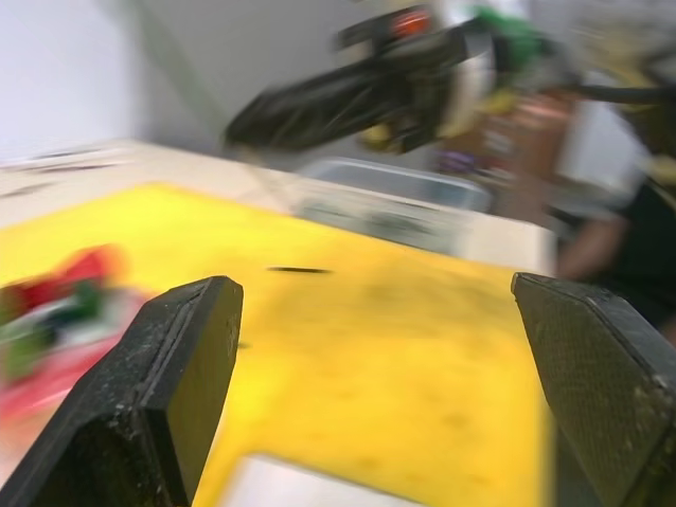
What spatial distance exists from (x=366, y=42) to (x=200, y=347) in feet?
0.576

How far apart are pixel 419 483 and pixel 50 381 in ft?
0.546

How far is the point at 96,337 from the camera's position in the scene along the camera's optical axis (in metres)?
0.161

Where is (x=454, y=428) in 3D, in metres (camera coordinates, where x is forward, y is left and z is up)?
(0.232, -0.064, -0.097)

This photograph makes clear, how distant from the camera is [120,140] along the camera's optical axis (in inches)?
32.66

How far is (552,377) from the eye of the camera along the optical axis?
84 mm

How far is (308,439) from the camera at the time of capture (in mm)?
219

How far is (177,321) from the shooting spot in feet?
0.233

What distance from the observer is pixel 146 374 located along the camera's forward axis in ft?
0.198

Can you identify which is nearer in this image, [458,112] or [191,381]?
[191,381]

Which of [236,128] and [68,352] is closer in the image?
[68,352]

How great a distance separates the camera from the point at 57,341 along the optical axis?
0.162 metres

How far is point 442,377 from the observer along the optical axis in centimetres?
26.9

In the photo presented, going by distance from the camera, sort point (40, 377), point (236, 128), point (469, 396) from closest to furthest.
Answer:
point (40, 377) → point (236, 128) → point (469, 396)

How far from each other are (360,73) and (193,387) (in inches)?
6.71

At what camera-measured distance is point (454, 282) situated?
38.3 cm

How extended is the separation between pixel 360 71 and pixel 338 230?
0.940 feet

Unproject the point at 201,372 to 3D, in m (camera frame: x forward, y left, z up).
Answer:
(0.069, 0.022, -0.020)

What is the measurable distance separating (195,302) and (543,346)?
72mm

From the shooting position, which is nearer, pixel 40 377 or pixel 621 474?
pixel 621 474

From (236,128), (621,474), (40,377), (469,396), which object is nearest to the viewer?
(621,474)

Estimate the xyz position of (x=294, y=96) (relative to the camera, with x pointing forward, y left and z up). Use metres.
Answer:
(0.191, 0.020, 0.071)
